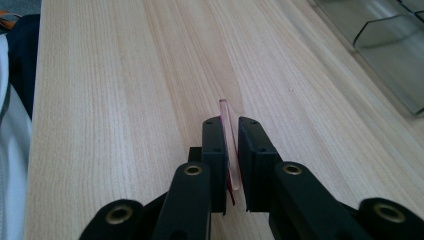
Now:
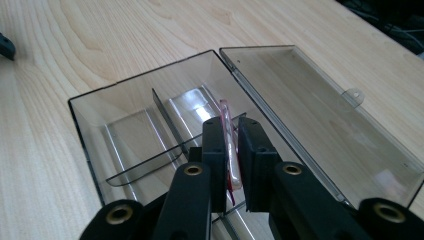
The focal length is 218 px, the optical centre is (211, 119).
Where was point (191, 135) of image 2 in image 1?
out of view
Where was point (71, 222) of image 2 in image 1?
[272, 19]
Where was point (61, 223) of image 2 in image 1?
[264, 18]
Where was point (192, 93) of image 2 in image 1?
out of view
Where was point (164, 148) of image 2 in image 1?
out of view
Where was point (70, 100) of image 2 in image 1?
out of view
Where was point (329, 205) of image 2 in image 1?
on the gripper
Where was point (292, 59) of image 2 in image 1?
out of view
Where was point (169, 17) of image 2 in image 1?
out of view
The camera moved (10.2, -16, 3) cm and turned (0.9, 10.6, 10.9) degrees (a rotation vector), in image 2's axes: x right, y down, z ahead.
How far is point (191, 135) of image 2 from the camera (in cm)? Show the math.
In image 1: out of view, so can't triangulate
Depth ≈ 19.8 cm
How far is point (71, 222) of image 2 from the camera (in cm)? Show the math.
In image 1: (272, 19)
Lens distortion: small
With the camera's turn undone = (272, 19) rotated by (-0.9, -10.6, -10.9) degrees = (211, 20)
Shift in y = 20 − 222 = -202 px
Pixels from centre = 20 − 119 = -99 px
Depth = (focal length × move down − pixels from centre × move ahead) / shift = (218 × (-16) − (-99) × 3) / (-202) = (-3488 − (-297)) / (-202) = -3191 / (-202) = 15.8 cm
